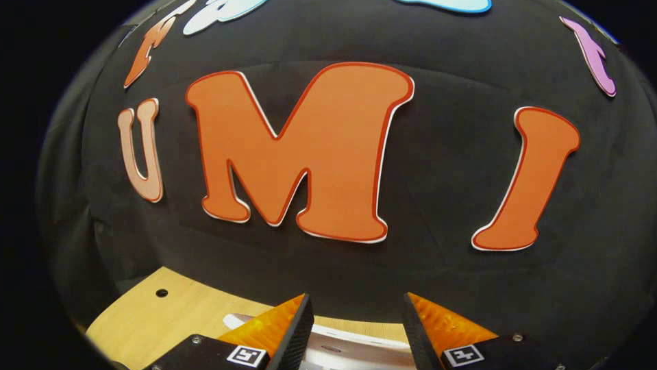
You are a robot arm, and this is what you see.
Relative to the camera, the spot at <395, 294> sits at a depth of 38.2 cm.
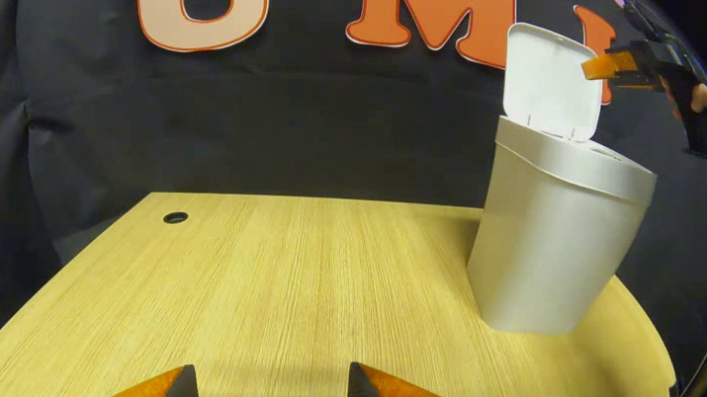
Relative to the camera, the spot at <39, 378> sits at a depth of 14.7 cm.
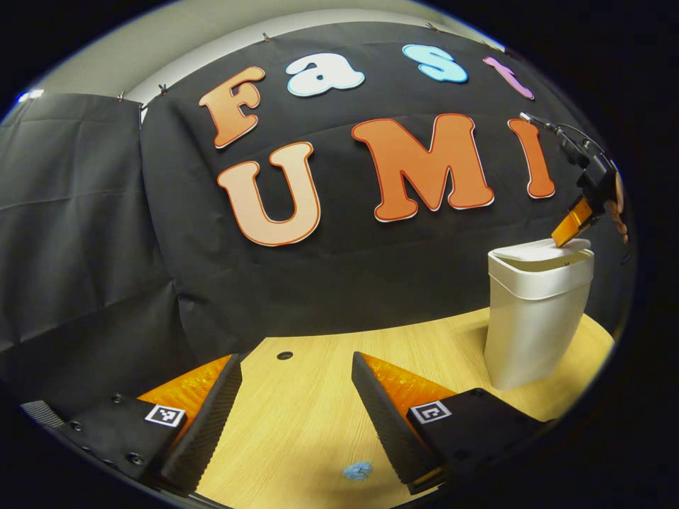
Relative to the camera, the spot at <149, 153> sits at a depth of 39.8 cm.
